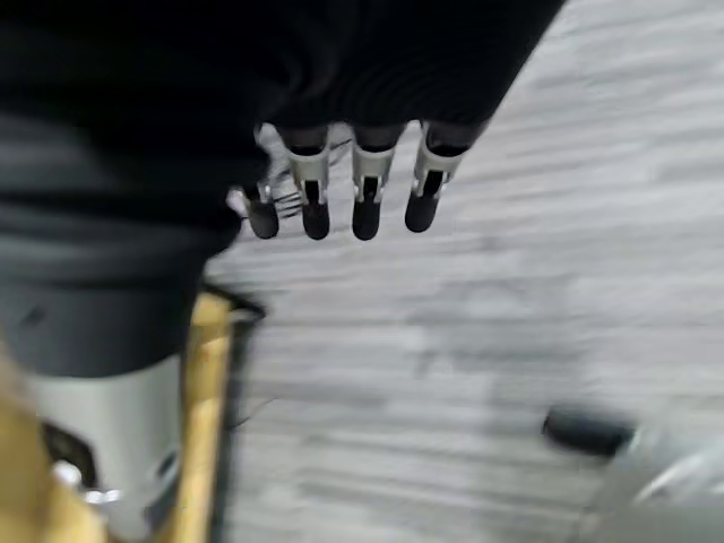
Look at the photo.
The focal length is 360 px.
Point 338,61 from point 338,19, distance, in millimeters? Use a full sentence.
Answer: Point 338,19 lies at a distance from point 338,61 of about 9 millimeters.
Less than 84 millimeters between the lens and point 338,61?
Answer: Yes.
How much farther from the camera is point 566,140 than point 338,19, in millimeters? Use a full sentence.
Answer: The range offset of point 566,140 beyond point 338,19 is 613 millimeters.
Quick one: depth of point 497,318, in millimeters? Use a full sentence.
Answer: Point 497,318 has a depth from the camera of 625 millimeters.
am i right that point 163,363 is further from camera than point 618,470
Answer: No.
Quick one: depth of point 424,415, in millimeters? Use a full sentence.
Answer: Looking through the camera, point 424,415 is about 617 millimeters away.
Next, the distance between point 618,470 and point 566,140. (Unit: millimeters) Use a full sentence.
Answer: The distance of point 618,470 from point 566,140 is about 559 millimeters.
